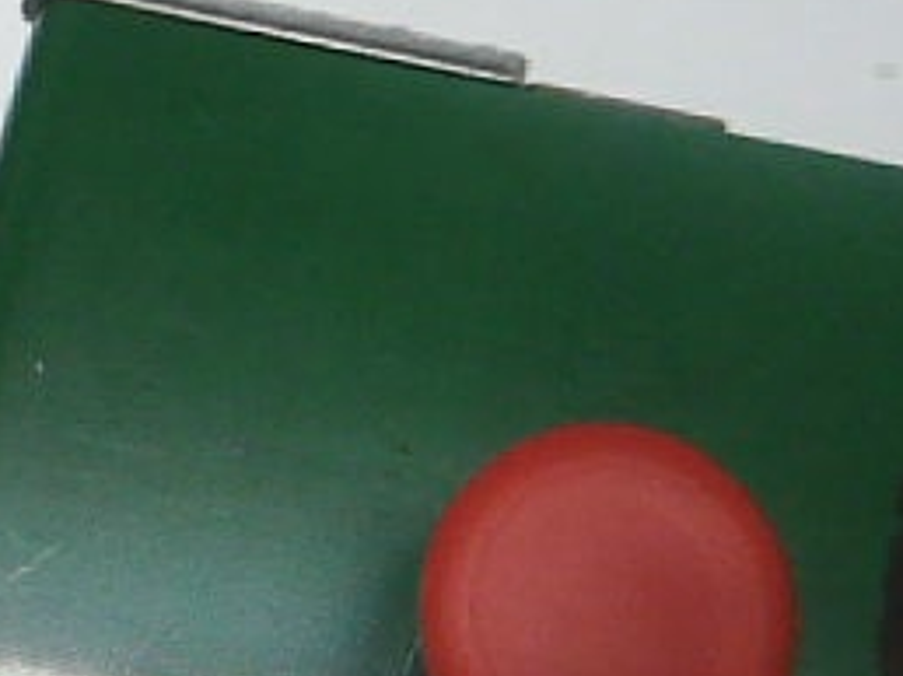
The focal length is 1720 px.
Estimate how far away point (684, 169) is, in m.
0.266
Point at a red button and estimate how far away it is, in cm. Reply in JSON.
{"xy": [610, 618], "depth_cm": 17.3}
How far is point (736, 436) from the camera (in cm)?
25.4
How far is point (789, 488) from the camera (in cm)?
25.3
